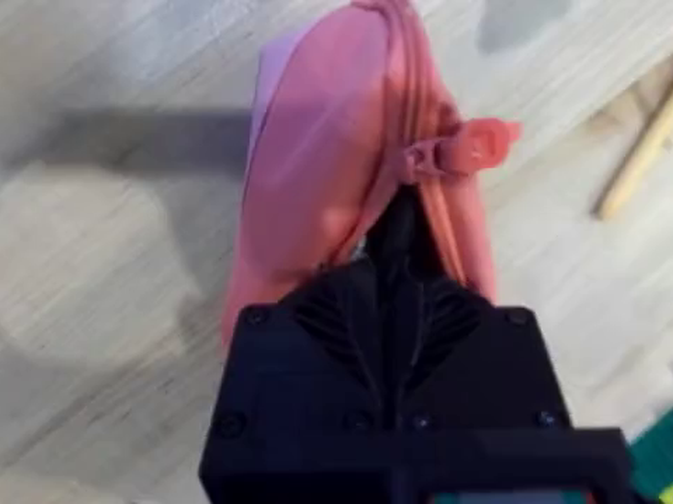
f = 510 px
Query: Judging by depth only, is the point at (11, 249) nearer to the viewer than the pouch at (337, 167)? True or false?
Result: false
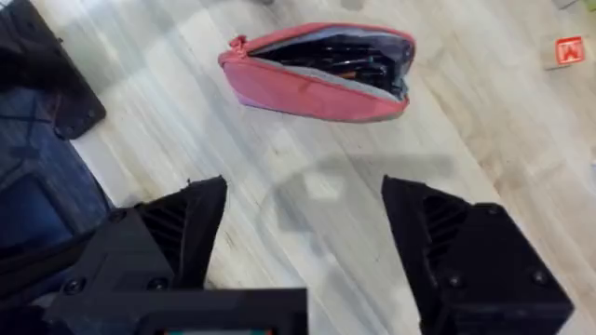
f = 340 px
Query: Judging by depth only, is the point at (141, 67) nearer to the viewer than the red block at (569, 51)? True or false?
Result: false
